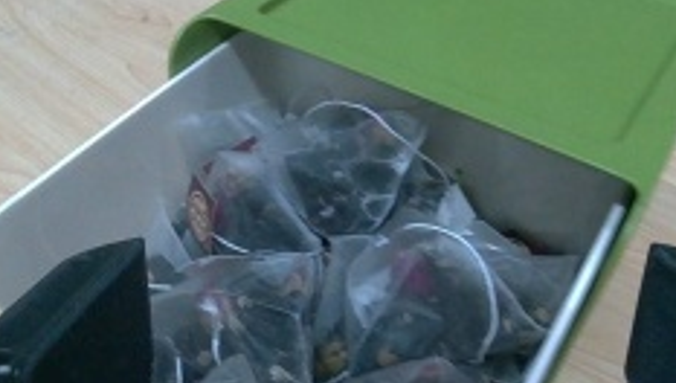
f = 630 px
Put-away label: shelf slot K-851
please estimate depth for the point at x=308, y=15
I'd estimate 20.8 cm.

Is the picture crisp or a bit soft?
The picture is a bit soft and grainy, with fine details blurred.

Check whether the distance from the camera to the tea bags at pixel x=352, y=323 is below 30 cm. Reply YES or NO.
YES

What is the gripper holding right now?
The gripper isn't holding anything; its black fingers are apart with nothing gripped between them.

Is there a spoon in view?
No, there isn't one.

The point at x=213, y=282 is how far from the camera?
Roughly 16.2 cm.

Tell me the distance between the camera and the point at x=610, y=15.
About 21.3 cm from the camera.

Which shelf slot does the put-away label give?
The label gives shelf slot K-851.

